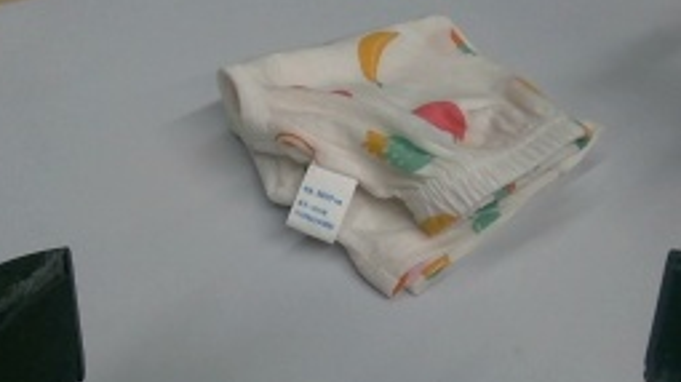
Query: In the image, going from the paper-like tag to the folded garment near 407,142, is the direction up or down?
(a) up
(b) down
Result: a
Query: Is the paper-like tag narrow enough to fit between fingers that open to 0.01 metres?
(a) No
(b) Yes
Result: a
